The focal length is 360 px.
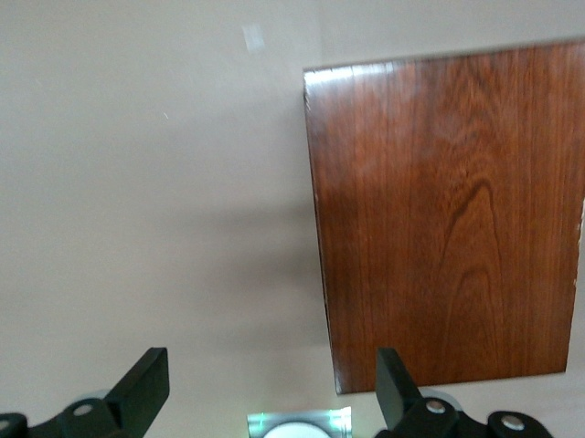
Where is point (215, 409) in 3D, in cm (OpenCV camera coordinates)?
(-14.9, 34.8, 65.6)

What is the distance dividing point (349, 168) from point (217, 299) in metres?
0.367

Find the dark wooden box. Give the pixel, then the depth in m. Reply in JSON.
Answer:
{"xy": [447, 219], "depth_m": 0.342}

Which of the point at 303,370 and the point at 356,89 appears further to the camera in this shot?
the point at 303,370

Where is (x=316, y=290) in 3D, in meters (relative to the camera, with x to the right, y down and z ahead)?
(0.035, 0.112, 0.588)

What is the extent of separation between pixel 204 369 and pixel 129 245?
0.256m

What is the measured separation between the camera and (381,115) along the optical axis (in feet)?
1.037

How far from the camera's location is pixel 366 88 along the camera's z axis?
31.0 centimetres

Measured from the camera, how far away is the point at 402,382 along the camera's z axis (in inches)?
4.70

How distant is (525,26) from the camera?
0.480 meters

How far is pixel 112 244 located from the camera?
56.6 centimetres

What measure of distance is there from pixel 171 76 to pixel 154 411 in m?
0.472

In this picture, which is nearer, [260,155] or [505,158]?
[505,158]

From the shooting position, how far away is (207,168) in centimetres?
53.3

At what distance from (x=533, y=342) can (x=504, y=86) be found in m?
0.271

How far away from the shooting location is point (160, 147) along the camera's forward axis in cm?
52.4

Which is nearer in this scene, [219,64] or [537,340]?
[537,340]

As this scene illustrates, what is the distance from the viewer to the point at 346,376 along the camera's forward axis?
391 millimetres
